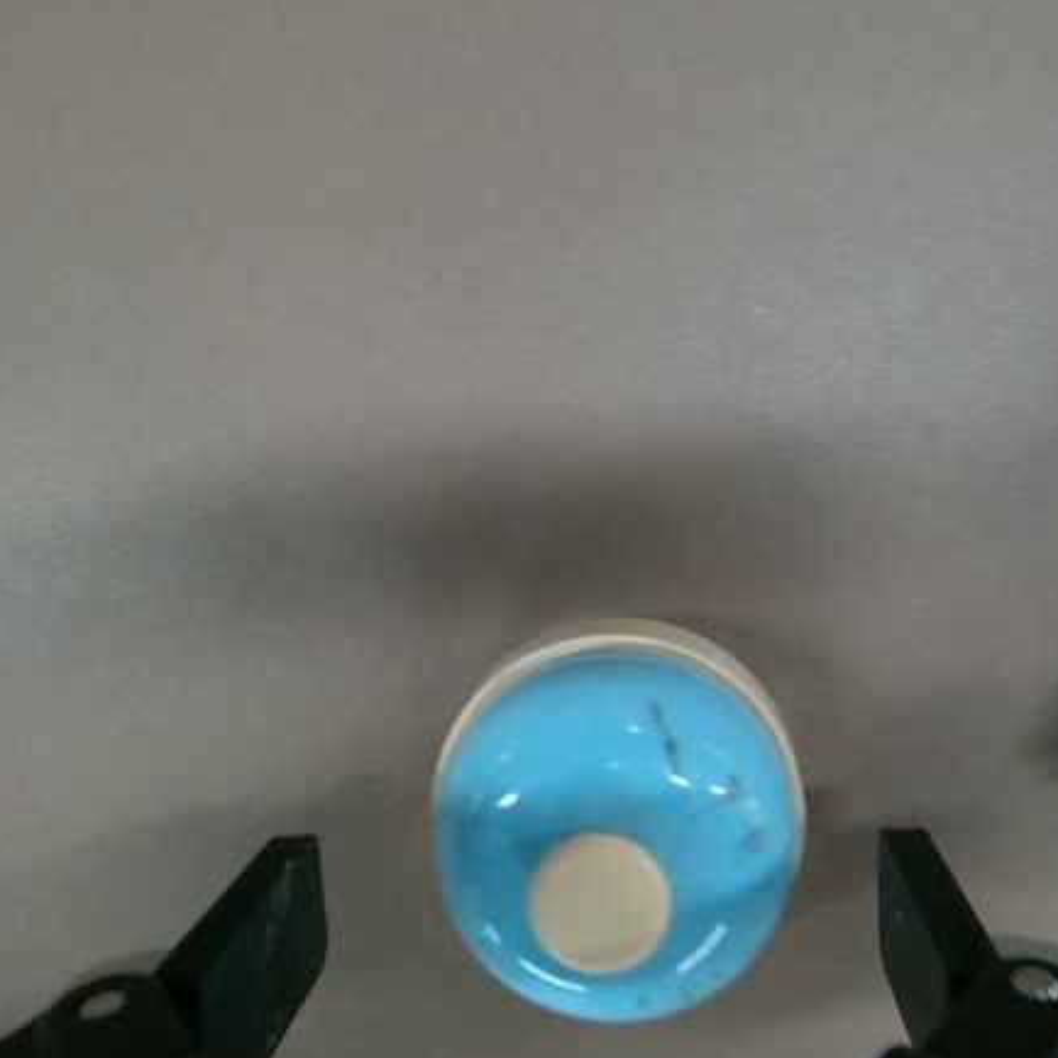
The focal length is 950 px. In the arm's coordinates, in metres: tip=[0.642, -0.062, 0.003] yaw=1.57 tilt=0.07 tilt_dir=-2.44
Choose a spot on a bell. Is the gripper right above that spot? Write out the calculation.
Bell: at (621, 822)
Going straight down, the gripper lands at: (600, 848)
Error right in the image: about 0.006 m
Error up in the image: about 0.017 m
Image right, in the arm's axes = (cos(yaw), sin(yaw)) = (cos(1.57), sin(1.57)) = (0.001, 1.000)
Image up, in the arm's axes = (-sin(yaw), cos(yaw)) = (-1.000, 0.001)
Move = error right * image right + error up * image up = 0.006 * (0.001, 1.000) + 0.017 * (-1.000, 0.001) = (-0.017, 0.006) m
Goal = tip + move = (0.642, -0.062) + (-0.017, 0.006) = (0.625, -0.056) m
Distance to move = sqrt((-0.017)^2 + 0.006^2) = 0.018 m
Lined up (within 0.02 m)? 0.018 < 0.02, so yes
